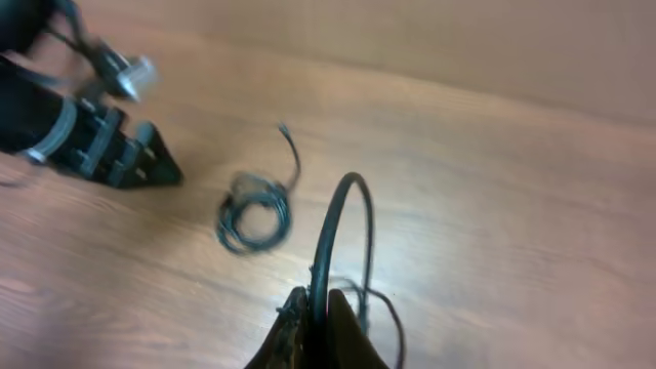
Determine the distance from the spot at pixel [65, 101] to the spot at pixel [503, 115]. Use cm. -> ~61.7 centimeters
From the spot at pixel [115, 197], how far is the spot at pixel [319, 206] (cm)? -> ~36.4 centimeters
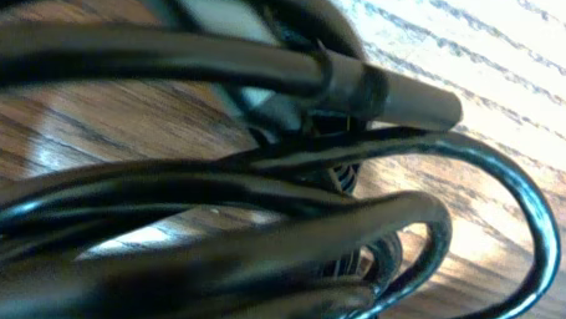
Determine the distance from the spot at pixel [311, 303] to the spot at pixel [544, 138]. Use cm. -> ~7.2 centimeters
From the spot at pixel [90, 212], how far is the spot at pixel [449, 86] (cm)? -> ~7.4 centimeters
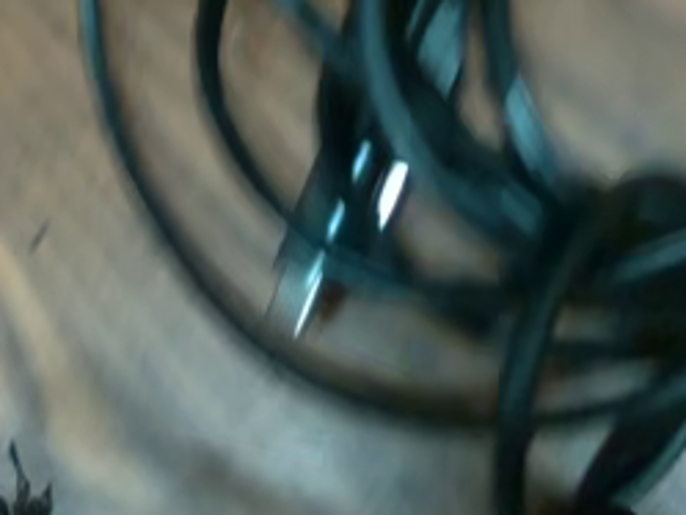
Determine the distance from the spot at pixel [276, 276] to the spot at pixel [417, 158]. Use cm. -> ~3.2 centimeters
From the spot at pixel [601, 42], how far is the spot at pixel [351, 406] (cm)? -> ~7.2 centimeters
